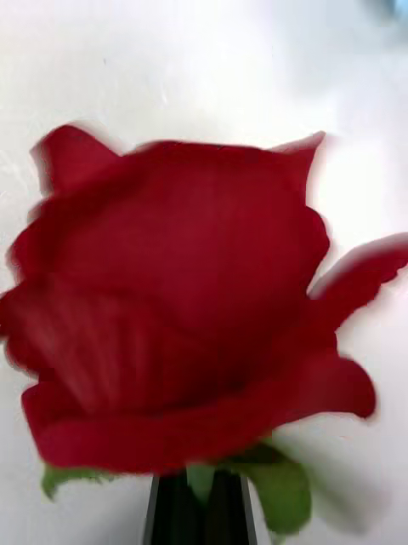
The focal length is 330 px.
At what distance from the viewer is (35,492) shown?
0.104 metres

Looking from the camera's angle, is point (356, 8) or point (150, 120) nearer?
point (150, 120)

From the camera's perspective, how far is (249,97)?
0.466 feet

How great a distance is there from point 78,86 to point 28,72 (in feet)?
0.061

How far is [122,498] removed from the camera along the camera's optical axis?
108 mm

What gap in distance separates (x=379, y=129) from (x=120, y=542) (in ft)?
0.636

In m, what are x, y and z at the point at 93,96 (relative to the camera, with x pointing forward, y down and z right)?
(0.129, -0.069, -0.042)

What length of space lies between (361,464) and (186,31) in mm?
190

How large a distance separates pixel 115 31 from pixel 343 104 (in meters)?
0.104

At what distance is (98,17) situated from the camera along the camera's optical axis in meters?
0.134

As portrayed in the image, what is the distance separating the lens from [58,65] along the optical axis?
128mm

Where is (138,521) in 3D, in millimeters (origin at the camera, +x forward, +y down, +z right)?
(108, 82, -21)

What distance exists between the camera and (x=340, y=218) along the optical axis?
141mm

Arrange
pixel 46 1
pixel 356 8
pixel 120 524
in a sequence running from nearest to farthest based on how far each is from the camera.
pixel 120 524 < pixel 46 1 < pixel 356 8

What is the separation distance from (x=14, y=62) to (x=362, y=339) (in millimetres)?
172

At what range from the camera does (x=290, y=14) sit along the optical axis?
0.503 feet

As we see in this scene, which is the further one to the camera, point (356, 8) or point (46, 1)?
point (356, 8)

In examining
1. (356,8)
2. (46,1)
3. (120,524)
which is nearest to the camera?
(120,524)

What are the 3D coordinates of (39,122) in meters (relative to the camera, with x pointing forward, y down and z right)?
(0.123, -0.056, -0.061)

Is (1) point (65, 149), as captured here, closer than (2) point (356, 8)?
Yes

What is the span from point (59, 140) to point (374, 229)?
0.131 meters

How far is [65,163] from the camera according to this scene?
0.113 metres

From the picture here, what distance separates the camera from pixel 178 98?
0.136 meters
